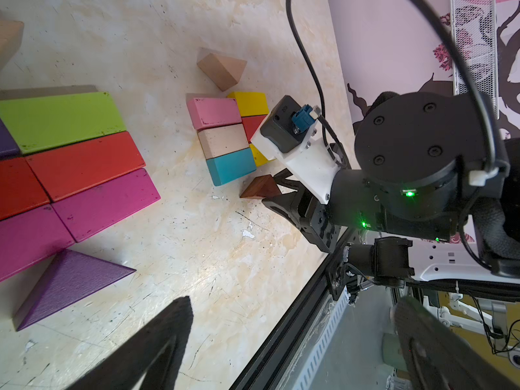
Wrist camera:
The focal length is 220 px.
- Up/down to aim the fingers at the green block at [49, 122] (camera frame): Up
- fingertip approach offset of the purple triangle at [77, 274]: 4 cm
- L/R of the teal wooden block at [231, 165] w.r.t. gripper: Left
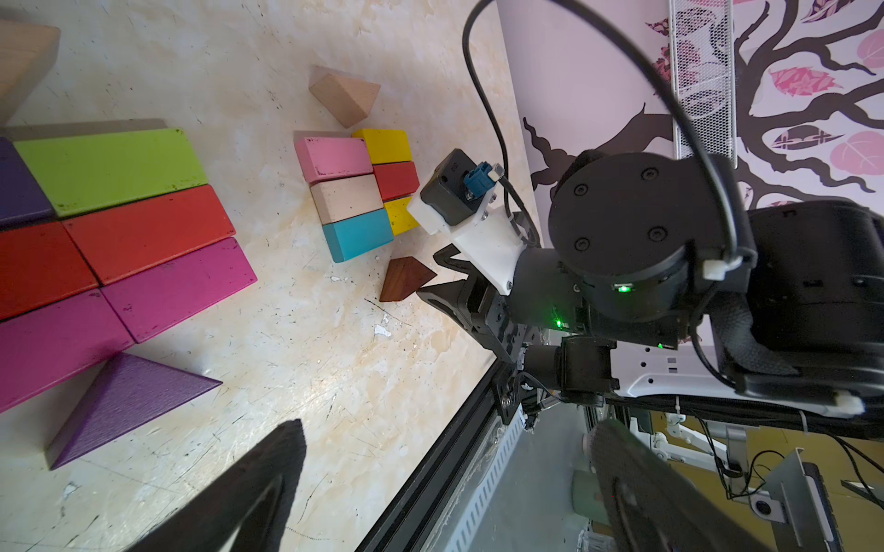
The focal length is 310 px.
- fingertip approach offset of the teal wooden block at [357, 234]: 18 cm
- L/R of the brown triangle at [410, 274] w.r.t. gripper: Left
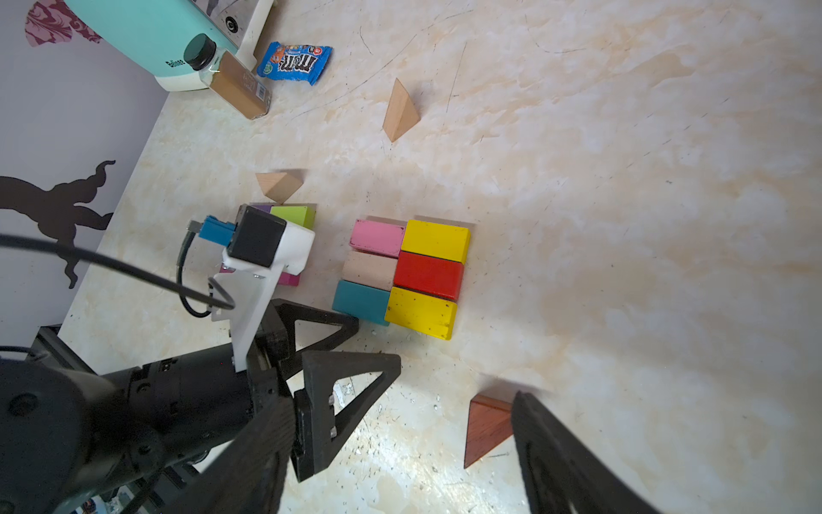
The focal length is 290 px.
- fingertip approach offset of the red block at [432, 275]: 16 cm
- L/R of the pink block at [375, 238] w.r.t. gripper: Left
